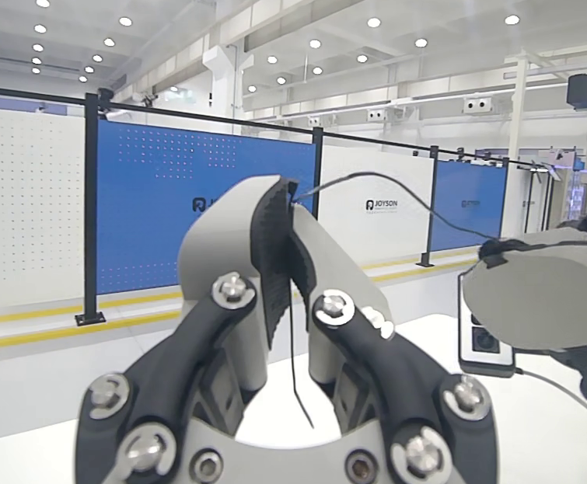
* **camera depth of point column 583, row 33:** 5.28 meters.
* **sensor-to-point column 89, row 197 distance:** 1.74 meters.
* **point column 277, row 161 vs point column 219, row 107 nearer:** Point column 277, row 161.
